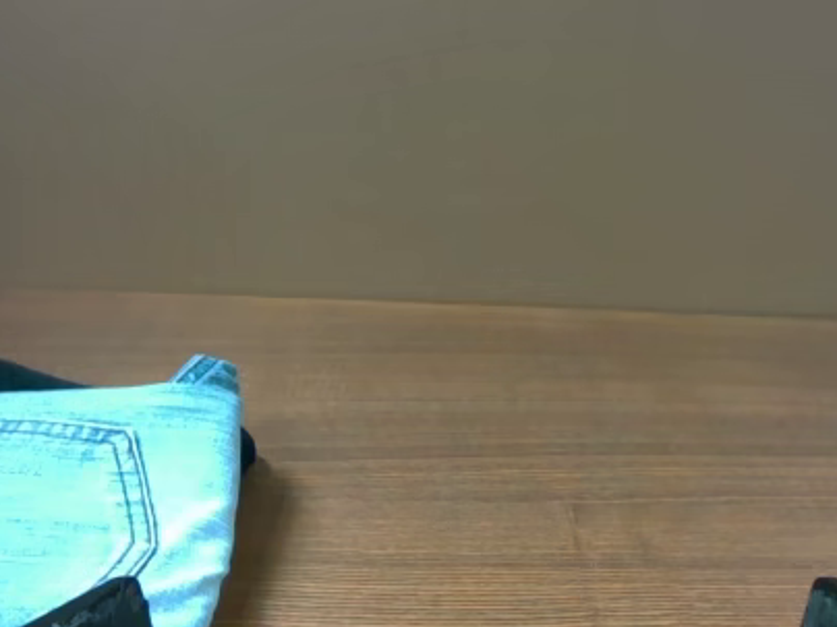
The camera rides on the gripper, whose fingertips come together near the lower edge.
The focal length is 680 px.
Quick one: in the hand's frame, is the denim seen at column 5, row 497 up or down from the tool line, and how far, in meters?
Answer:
down: 0.095
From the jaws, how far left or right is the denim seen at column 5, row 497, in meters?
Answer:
left: 0.197
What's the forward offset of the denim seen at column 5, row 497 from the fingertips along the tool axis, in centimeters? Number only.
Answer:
15.4
